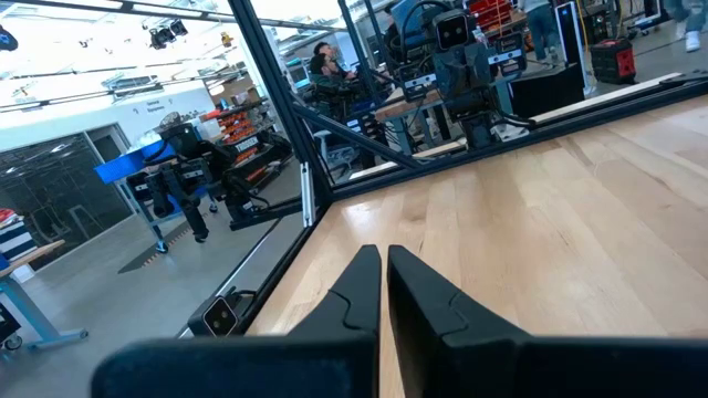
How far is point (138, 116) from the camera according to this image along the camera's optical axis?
16.652 ft

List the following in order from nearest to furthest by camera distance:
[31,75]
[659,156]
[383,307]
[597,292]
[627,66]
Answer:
[597,292] < [383,307] < [659,156] < [627,66] < [31,75]

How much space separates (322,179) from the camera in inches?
31.85

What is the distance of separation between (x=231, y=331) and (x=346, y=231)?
259mm

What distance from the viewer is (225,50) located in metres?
5.415

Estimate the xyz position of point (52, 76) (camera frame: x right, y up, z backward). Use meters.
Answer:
(-3.923, 1.608, -4.632)

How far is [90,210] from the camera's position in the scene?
16.117 ft

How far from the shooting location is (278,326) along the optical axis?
44.2 centimetres

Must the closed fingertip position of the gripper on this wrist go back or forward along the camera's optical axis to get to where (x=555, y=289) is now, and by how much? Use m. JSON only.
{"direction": "forward", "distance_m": 0.214}

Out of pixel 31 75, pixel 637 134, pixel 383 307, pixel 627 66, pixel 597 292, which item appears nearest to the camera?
pixel 597 292

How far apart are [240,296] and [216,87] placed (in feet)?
17.166

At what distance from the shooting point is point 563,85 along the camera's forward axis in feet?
8.364

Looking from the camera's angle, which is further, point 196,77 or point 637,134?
point 196,77

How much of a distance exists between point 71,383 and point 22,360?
1.037 meters

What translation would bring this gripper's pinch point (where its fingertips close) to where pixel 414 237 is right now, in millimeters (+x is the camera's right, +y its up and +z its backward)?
(81, -37, -411)

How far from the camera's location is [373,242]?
552 mm

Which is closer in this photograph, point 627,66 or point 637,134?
point 637,134

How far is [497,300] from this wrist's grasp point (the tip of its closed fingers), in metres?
0.277

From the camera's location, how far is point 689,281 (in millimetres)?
278

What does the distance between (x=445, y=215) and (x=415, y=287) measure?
480 mm

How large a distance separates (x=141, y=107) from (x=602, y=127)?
5.762 m

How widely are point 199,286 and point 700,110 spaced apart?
297.0 cm

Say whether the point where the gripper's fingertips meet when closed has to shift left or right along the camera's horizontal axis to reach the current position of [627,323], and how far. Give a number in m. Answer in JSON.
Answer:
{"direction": "right", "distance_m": 0.197}

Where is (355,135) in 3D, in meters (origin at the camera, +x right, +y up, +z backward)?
(0.009, 0.136, -0.762)

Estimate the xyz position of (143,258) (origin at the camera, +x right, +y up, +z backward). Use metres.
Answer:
(-2.460, -0.699, -4.193)

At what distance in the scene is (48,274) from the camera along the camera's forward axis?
16.648 feet

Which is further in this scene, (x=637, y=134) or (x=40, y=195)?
(x=40, y=195)
